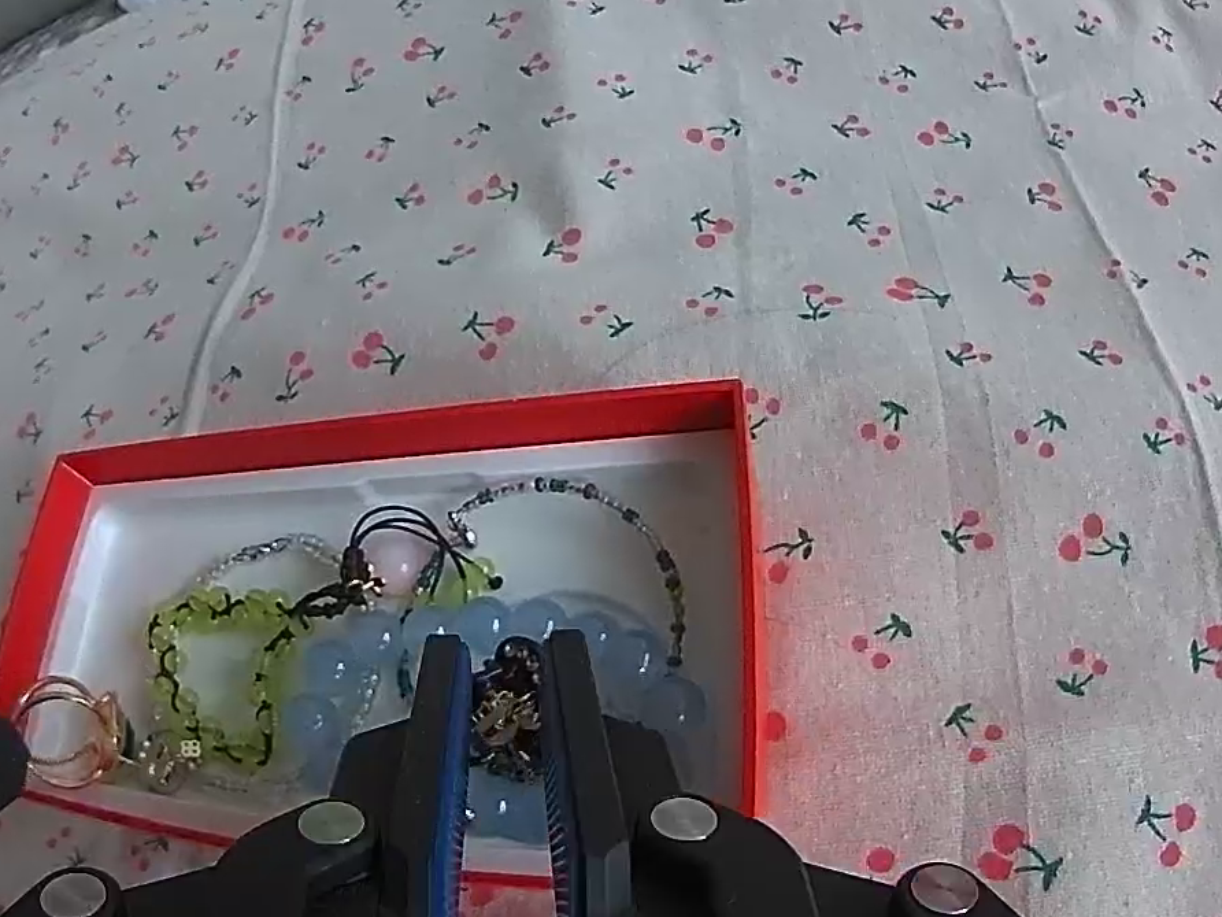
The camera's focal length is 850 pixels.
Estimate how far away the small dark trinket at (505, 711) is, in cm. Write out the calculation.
True size ~ 2.5 cm
Edge pixels: (505, 639), (505, 776)
Size in the image = 776 - 639 = 137 px
Depth = focal length * true size / size in the image = 850 * 2.5 / 137 = 15.5 cm
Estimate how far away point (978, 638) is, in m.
0.162
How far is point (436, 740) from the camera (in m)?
0.093
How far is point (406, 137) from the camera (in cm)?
30.7
